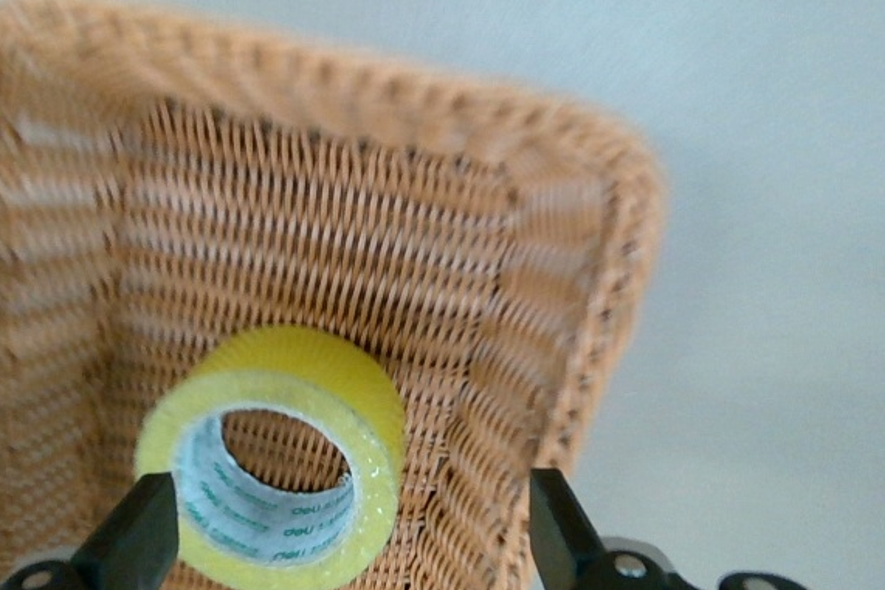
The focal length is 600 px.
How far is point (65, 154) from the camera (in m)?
0.241
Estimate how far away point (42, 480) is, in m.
0.285
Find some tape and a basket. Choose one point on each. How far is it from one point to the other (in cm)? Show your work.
Tape: pixel (273, 463), depth ≈ 29.9 cm
Basket: pixel (358, 198), depth ≈ 25.8 cm
Offset in the image plane ≈ 13.6 cm
Depth offset = 29.9 - 25.8 = 4.1 cm
Total distance = sqrt(offset in the image plane^2 + depth offset^2) = sqrt(13.6^2 + 4.1^2) = 14.2 cm
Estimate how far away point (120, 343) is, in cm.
28.8
